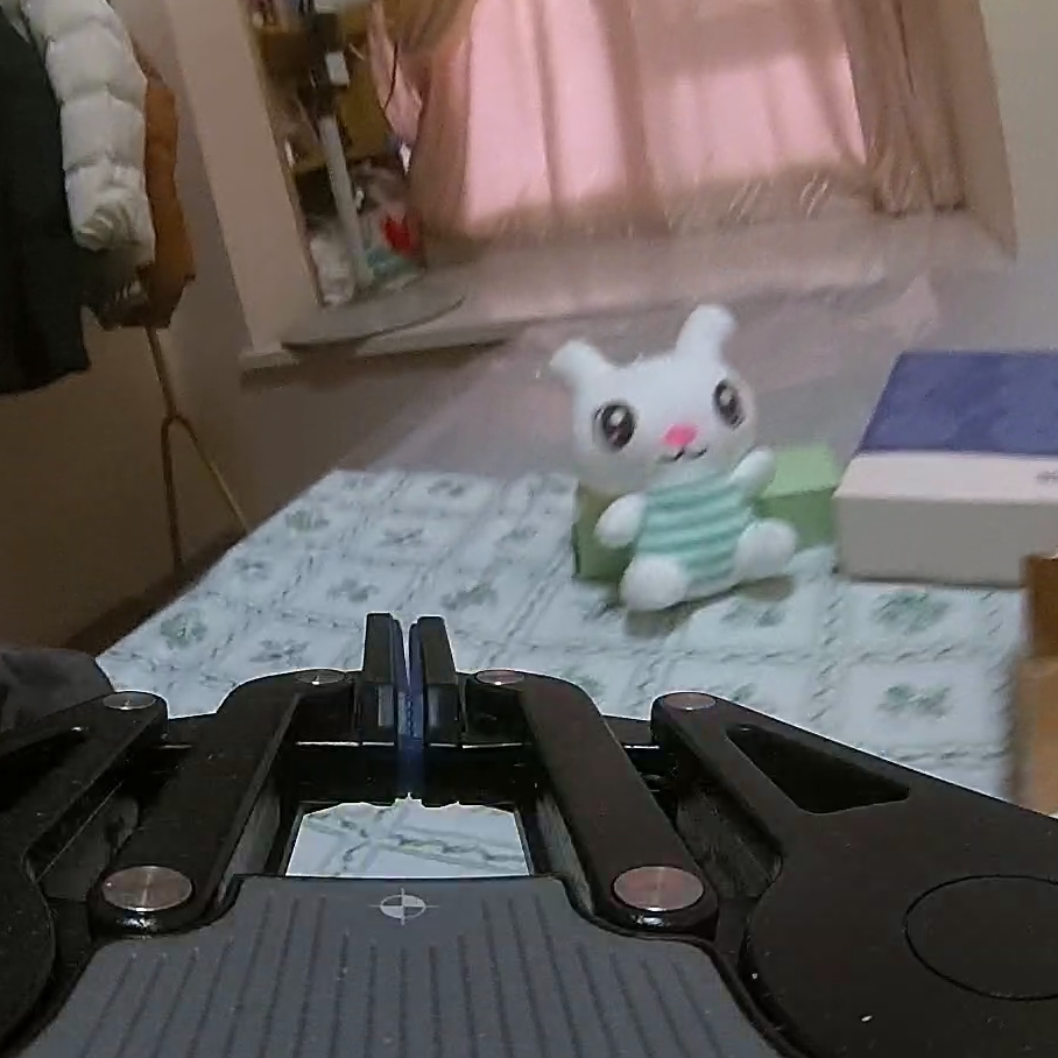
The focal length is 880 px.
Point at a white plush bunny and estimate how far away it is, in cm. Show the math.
Location: (665, 429)
Opposite edges: (644, 358), (713, 593)
Size in pixels = √((713 − 644)² + (593 − 358)²) = 245 px
Real size ≈ 15.2 cm
Distance = focal length × real size ÷ size in pixels = 880 × 15.2 ÷ 245 = 54.6 cm
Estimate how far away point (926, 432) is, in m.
0.509
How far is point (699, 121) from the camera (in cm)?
188.7
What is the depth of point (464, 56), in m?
2.099
